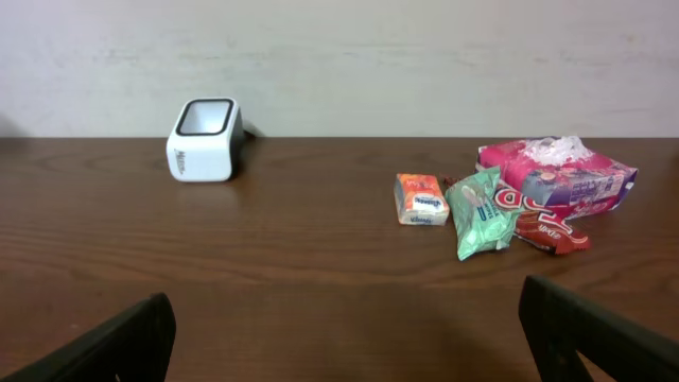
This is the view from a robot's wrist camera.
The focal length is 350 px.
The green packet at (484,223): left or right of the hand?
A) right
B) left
A)
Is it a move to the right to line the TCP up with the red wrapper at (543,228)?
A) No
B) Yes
B)
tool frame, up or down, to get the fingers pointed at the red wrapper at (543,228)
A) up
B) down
B)
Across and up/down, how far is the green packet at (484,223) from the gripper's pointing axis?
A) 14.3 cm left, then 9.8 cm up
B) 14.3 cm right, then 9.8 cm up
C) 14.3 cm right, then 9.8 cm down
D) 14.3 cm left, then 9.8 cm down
C)
